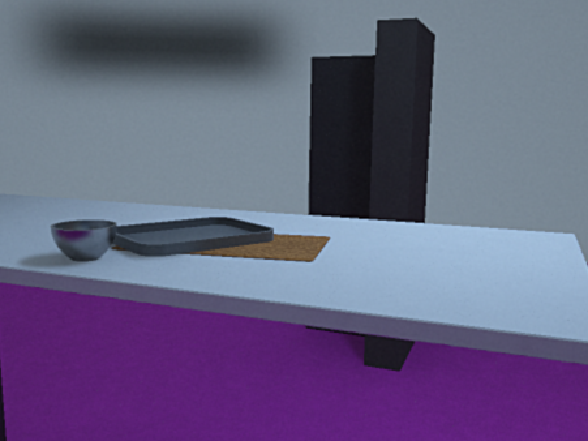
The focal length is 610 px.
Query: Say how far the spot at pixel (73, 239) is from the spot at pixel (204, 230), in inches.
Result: ~13.4in
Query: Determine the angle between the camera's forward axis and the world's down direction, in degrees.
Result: ~81 degrees
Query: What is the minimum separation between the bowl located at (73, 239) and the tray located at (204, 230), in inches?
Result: ~1.2in
